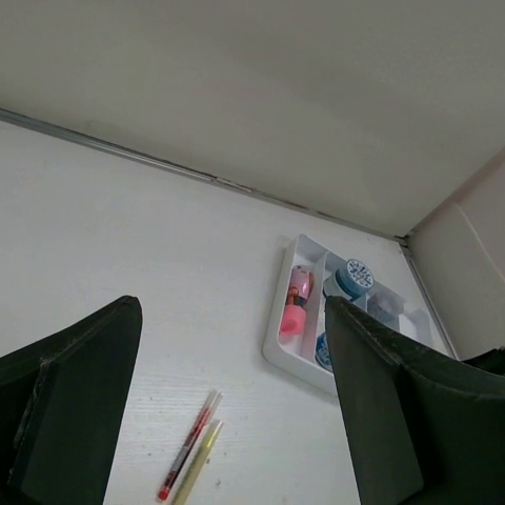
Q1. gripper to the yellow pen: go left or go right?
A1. left

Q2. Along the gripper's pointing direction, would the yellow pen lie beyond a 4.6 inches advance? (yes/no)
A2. no

